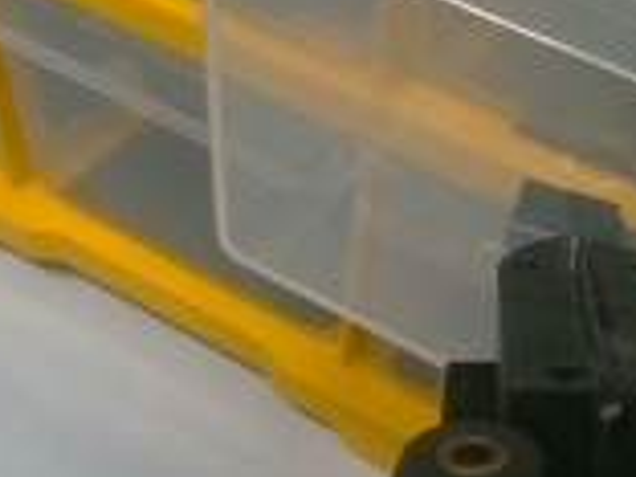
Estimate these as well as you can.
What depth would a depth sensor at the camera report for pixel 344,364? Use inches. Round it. 10
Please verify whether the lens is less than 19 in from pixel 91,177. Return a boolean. true
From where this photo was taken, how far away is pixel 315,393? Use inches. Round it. 10
